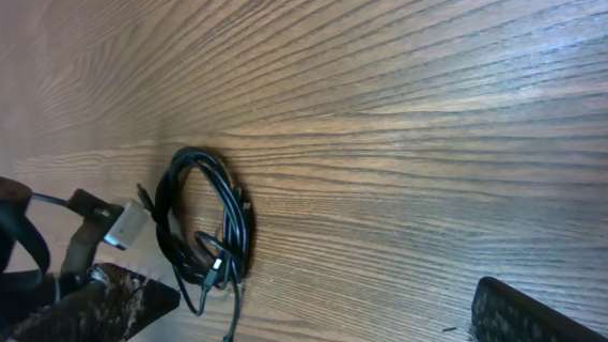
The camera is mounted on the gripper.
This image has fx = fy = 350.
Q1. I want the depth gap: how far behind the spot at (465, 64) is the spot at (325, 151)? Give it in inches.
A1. About 2.6 inches.

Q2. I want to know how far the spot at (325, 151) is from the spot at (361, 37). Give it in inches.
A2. About 3.0 inches.

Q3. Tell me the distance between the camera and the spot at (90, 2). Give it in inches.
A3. About 15.8 inches.

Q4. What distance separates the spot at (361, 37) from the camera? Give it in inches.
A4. About 8.0 inches.

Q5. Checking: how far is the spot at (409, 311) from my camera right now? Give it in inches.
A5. About 8.8 inches.

